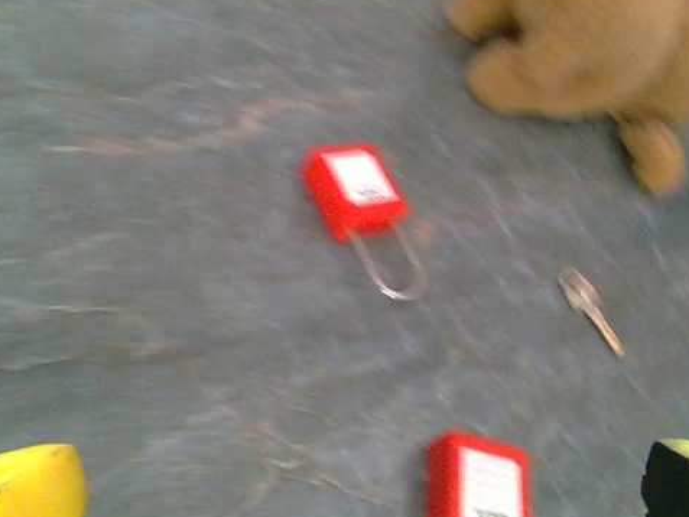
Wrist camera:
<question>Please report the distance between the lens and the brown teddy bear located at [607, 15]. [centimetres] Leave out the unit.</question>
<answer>33.6</answer>
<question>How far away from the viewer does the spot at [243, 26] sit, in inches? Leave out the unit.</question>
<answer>13.7</answer>
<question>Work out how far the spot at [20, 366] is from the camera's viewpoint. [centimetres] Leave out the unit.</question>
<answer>20.1</answer>
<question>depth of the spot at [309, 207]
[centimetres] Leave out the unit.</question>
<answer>29.2</answer>
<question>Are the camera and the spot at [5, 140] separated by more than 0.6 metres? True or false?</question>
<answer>false</answer>
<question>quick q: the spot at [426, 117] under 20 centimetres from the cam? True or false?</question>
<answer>false</answer>
